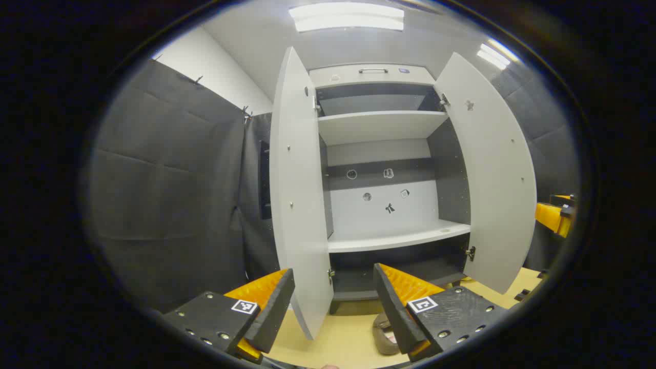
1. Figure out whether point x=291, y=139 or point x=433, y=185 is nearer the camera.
Point x=291, y=139 is nearer the lens.
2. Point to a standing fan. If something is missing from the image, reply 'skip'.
skip
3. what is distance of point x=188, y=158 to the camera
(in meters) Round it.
Approximately 0.70 m.
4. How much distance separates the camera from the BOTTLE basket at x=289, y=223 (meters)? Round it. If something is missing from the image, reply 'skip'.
skip
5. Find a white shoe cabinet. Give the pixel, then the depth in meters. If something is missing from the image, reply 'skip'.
x=382, y=154, 0.70 m
